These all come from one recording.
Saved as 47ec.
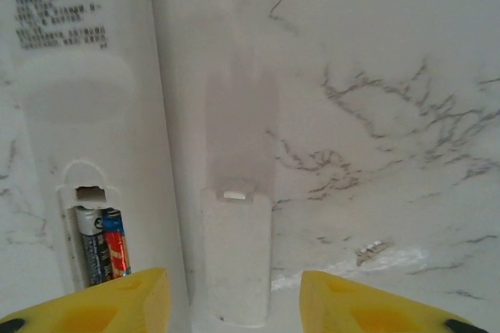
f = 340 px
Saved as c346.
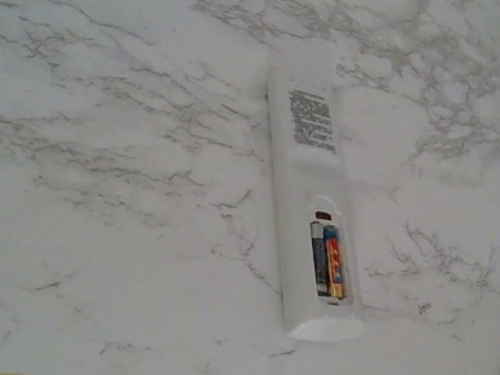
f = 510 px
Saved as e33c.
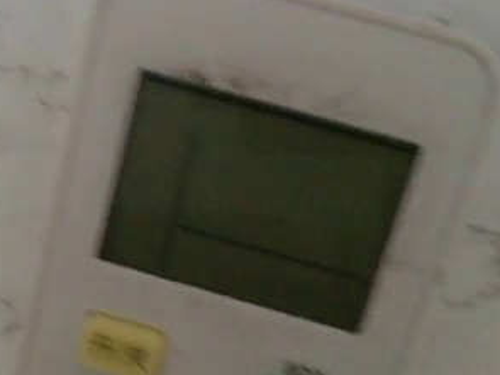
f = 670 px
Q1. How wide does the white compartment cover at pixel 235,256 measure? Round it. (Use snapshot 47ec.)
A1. 0.03 m

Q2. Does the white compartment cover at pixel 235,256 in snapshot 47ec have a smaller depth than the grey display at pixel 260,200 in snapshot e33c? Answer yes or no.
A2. no

